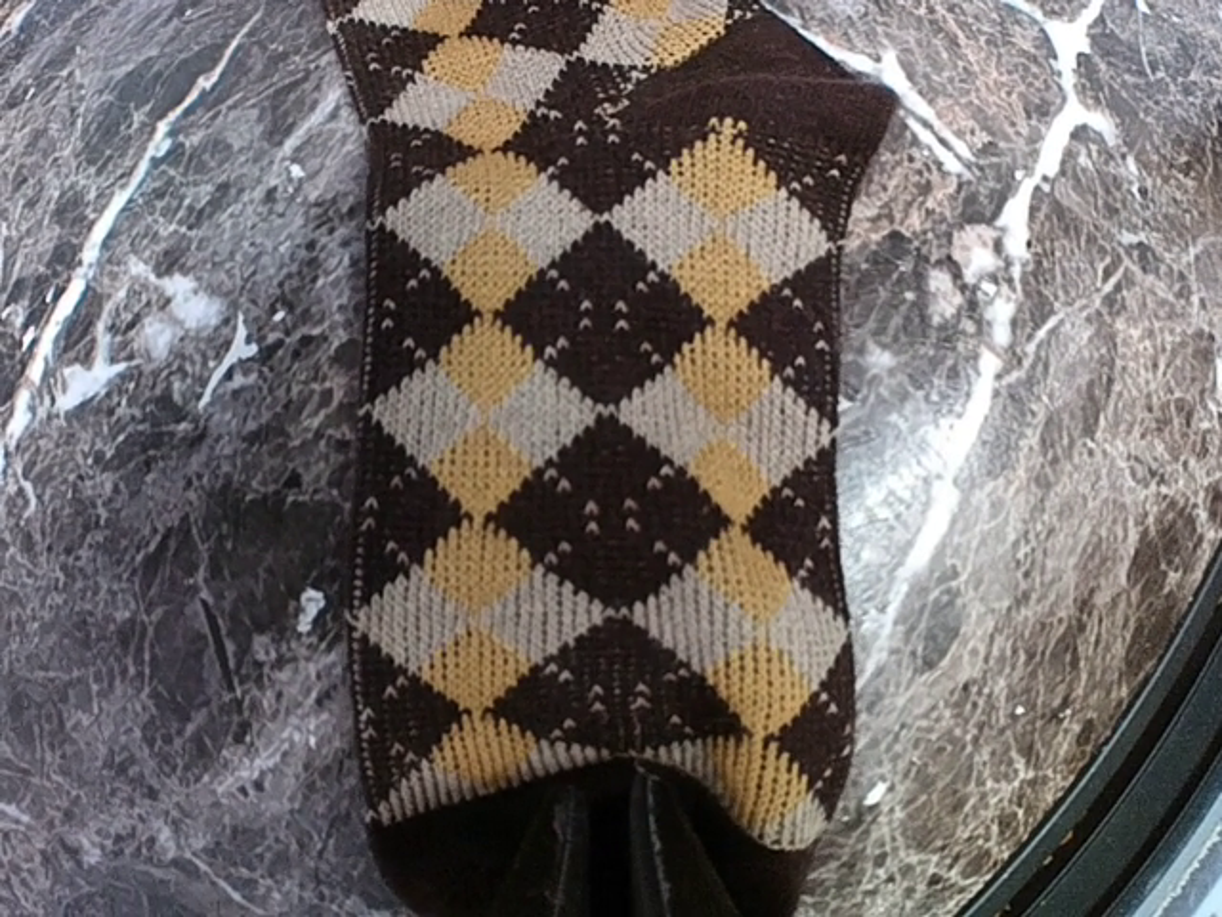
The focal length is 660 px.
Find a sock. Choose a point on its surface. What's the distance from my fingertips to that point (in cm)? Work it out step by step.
Where the fingertips would meet: pixel (611, 808), depth ≈ 9.2 cm
Sock: pixel (613, 182), depth ≈ 10.1 cm
Ahead = object depth - fingertip depth = 10.1 - 9.2 = 0.9 cm
Right of the fingertips ≈ 0.1 cm
Down from the fingertips ≈ -10.0 cm
Distance = √(ahead² + right² + down²) = √(0.9² + 0.1² + (-10.0)²) = 10.0 cm
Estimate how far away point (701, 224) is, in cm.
10.1
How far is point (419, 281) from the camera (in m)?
0.101
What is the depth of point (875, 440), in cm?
10.6
